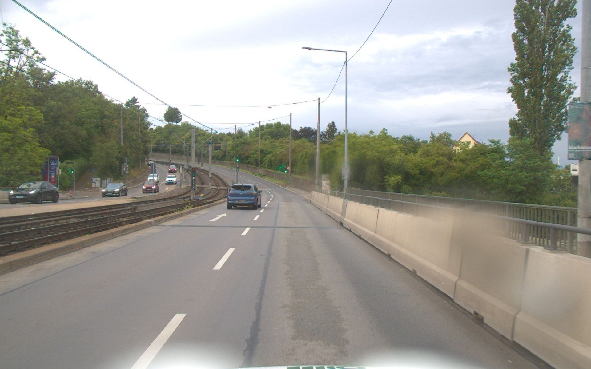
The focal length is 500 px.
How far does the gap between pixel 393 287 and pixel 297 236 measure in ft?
23.5

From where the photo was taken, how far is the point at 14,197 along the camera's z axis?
37927mm

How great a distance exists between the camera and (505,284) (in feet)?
17.8

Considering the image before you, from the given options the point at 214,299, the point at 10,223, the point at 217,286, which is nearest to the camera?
the point at 214,299

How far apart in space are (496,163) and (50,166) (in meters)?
42.6

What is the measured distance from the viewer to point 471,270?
6.42m

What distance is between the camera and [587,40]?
7.30 meters

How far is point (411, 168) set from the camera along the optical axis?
46.5 m

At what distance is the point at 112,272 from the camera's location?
844cm

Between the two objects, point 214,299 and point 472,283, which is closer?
point 472,283

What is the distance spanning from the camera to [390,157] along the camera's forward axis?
158 feet

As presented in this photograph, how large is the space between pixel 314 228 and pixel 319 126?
44.6 metres

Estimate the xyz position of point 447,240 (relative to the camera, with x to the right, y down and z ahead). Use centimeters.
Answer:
(220, 84, 744)

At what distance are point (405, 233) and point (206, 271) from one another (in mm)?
3984

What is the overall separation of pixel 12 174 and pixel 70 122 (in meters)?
40.0

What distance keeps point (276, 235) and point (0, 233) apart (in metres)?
8.26

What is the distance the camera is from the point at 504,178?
145ft

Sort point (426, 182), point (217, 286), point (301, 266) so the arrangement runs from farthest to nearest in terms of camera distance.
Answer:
point (426, 182) → point (301, 266) → point (217, 286)

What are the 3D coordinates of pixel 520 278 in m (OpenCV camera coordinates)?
(2.25, 0.95, 5.09)

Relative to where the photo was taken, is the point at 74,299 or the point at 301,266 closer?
the point at 74,299

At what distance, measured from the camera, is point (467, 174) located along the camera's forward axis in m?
48.1

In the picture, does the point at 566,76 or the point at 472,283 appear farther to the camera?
the point at 566,76

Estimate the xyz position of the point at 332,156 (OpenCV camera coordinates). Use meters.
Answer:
(4.09, -3.05, 62.57)
